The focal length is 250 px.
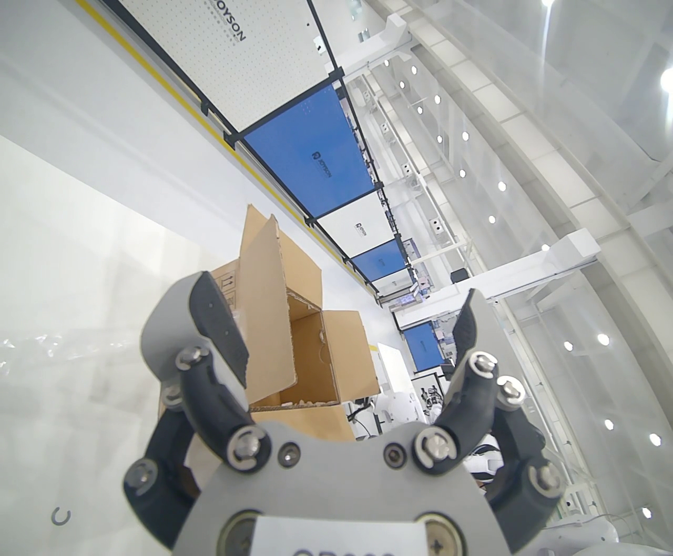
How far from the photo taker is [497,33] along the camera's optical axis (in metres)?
4.48

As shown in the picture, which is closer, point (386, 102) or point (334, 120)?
point (334, 120)

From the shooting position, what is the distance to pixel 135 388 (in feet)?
1.12

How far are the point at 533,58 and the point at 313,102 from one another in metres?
4.81

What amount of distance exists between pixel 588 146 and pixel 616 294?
2790 mm

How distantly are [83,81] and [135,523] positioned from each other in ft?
6.03

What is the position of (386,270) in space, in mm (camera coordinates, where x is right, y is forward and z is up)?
(933, 5409, 166)

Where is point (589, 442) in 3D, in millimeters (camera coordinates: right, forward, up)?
(5787, 5316, -3870)

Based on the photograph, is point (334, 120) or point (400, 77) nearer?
point (334, 120)

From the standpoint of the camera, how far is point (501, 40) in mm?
4501

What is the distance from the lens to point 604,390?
509.6 centimetres

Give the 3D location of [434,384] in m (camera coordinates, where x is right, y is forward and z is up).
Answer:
(1.081, 2.942, -1.252)

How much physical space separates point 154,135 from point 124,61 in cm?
49.9

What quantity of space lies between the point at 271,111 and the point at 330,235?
6.746 ft

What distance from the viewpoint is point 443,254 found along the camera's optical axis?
273.01 inches

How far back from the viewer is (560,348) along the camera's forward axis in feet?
19.03

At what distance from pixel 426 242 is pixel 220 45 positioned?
6175mm

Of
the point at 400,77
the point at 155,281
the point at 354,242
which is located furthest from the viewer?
the point at 400,77

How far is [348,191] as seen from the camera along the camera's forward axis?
3.23 meters

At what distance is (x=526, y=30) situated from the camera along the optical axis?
3938mm

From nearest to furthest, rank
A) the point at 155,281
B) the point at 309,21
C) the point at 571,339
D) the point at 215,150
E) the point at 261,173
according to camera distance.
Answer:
the point at 155,281 < the point at 309,21 < the point at 215,150 < the point at 261,173 < the point at 571,339

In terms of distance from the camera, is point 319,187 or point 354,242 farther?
point 354,242

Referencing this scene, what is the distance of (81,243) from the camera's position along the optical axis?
0.34m
